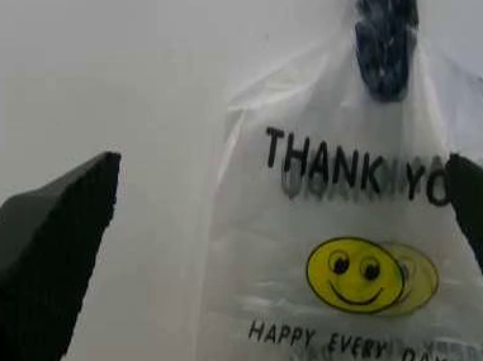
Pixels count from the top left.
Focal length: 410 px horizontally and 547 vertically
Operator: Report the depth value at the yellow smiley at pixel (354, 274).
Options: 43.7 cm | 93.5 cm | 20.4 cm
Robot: 43.7 cm
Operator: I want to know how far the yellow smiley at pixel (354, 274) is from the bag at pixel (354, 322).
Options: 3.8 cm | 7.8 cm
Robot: 3.8 cm
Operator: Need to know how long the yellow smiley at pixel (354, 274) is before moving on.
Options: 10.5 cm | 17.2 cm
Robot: 10.5 cm
